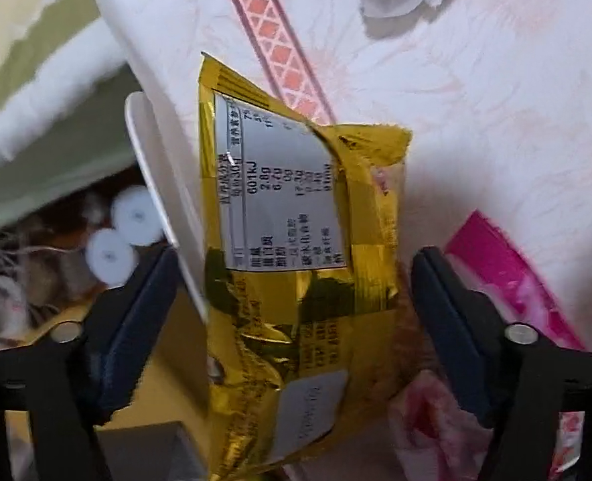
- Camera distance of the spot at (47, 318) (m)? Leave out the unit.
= 0.873
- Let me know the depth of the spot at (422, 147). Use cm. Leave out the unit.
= 14.9
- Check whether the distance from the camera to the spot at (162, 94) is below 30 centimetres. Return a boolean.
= true
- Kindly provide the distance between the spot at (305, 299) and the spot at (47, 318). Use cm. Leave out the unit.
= 100.4
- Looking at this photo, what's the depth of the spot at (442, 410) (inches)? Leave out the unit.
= 4.8
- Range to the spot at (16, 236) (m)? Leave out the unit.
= 0.763
